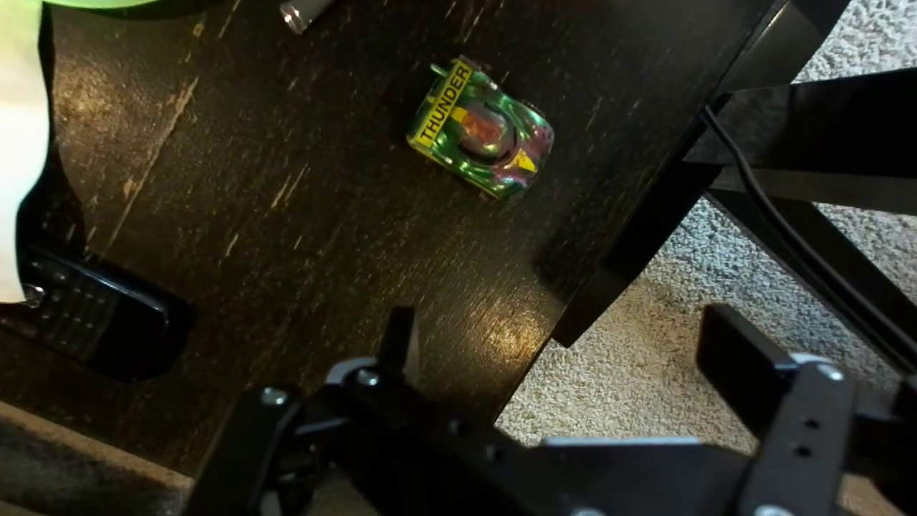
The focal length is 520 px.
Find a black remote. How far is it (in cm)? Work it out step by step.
Pixel: (100, 315)
Edge pixels: (71, 359), (116, 265)
Size in pixels = √((116 - 71)² + (359 - 265)²) = 104 px
Real size ≈ 5.9 cm
Depth = focal length · real size / size in pixels = 520 · 5.9 / 104 = 29.5 cm
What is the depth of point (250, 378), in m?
0.335
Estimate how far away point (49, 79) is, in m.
0.288
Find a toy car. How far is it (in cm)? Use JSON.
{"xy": [483, 133], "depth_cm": 27.5}
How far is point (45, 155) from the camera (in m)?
0.292
